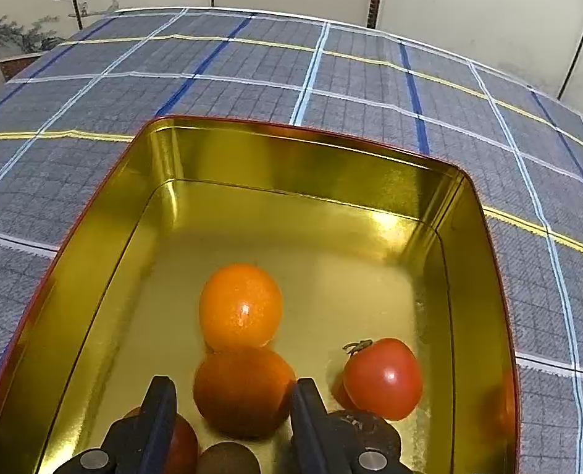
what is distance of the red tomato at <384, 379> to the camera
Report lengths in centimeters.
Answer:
Somewhere near 13.2 centimeters.
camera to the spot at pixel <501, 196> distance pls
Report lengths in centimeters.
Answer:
About 26.4 centimeters.
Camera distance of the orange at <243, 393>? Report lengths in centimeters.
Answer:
Depth: 11.6 centimeters.
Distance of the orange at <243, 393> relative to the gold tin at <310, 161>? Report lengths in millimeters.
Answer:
That's roughly 131 millimeters.
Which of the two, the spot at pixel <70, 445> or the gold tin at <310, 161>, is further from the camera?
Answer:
Farther: the gold tin at <310, 161>
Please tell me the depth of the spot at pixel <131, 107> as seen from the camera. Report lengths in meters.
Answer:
Somewhere near 0.287 meters.
